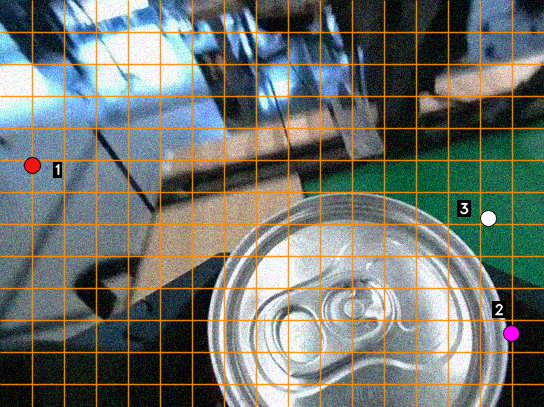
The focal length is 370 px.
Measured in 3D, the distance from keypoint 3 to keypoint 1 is 2898 mm.
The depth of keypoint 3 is 405 mm.
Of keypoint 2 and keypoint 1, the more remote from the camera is keypoint 1.
